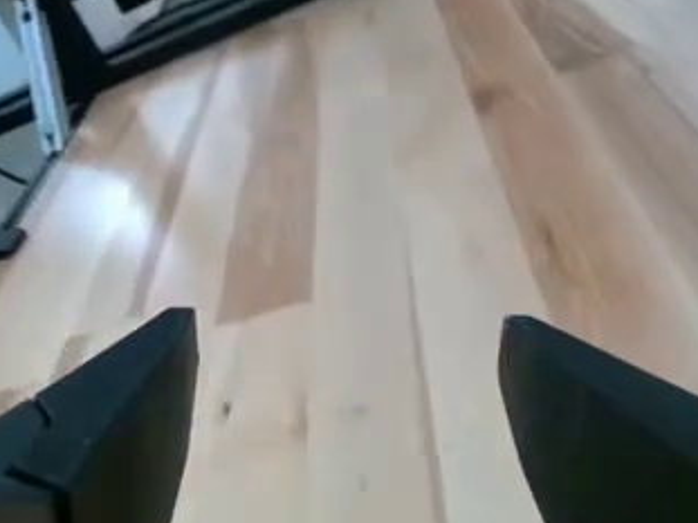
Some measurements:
Operator: Looking at this photo, is point x=649, y=221 or point x=32, y=333 farther from where the picture was taken?
Robot: point x=32, y=333
Operator: Looking at this photo, is point x=37, y=429 or point x=281, y=494 farther from where the picture was taken?
Robot: point x=281, y=494
Operator: Looking at this photo, is point x=216, y=164 or point x=180, y=418 farther from where the picture was taken?
Robot: point x=216, y=164
